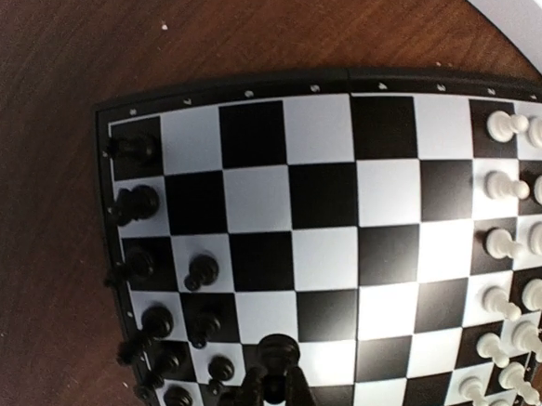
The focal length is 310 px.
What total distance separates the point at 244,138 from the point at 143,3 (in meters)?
0.118

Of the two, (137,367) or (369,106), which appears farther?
(137,367)

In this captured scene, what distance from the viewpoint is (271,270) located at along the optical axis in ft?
0.507

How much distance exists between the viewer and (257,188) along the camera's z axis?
0.150 m

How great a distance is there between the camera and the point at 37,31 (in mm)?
170

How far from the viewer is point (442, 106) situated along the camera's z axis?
136 mm

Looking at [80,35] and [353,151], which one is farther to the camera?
[80,35]

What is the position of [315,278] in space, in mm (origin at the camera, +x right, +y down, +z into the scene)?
(22, 38, 153)

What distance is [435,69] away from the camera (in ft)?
0.447

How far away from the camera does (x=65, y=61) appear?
17.0 centimetres

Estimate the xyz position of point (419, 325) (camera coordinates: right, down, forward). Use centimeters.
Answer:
(8.2, 6.6, 15.0)

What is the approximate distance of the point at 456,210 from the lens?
141 millimetres

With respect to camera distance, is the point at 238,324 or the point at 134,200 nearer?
the point at 134,200

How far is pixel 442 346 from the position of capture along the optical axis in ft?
0.490

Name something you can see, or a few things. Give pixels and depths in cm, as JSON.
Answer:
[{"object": "board", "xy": [384, 210], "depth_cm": 14.5}]

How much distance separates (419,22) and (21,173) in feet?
0.934

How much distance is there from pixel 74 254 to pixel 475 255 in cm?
24.9

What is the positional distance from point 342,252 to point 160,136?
10.9 centimetres
